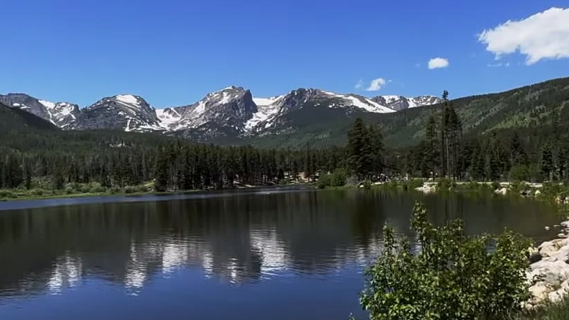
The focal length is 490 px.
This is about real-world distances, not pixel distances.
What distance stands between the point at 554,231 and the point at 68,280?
3795cm

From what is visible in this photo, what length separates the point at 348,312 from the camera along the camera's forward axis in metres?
21.4

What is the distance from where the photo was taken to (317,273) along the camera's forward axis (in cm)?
2979

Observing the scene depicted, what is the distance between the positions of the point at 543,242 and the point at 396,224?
62.7 feet

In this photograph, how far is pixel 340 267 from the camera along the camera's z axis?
3082cm

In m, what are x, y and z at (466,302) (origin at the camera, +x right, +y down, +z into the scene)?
(4.43, 3.48, 11.87)

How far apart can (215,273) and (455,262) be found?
71.2ft

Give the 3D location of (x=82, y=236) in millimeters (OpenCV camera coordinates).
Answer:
(-22715, 8611, 55291)

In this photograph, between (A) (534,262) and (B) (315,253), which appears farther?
(B) (315,253)

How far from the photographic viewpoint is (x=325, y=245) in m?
40.1

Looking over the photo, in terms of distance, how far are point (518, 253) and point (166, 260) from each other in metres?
29.6

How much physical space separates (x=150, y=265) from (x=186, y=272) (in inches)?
176

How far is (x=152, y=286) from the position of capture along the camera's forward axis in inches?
1150

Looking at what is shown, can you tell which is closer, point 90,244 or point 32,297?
point 32,297

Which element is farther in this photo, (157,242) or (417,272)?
(157,242)

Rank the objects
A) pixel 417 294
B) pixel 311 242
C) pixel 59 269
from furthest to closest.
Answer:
pixel 311 242 > pixel 59 269 > pixel 417 294

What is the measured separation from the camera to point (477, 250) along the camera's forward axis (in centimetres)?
1259

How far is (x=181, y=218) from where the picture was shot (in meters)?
72.1

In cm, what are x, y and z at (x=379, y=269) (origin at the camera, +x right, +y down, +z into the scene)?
(259, 301, 1331)

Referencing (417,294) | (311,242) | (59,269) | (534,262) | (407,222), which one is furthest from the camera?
(407,222)

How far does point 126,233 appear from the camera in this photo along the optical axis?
55.7 metres

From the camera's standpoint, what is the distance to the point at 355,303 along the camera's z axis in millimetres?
22788

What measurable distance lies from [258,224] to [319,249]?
2189 centimetres
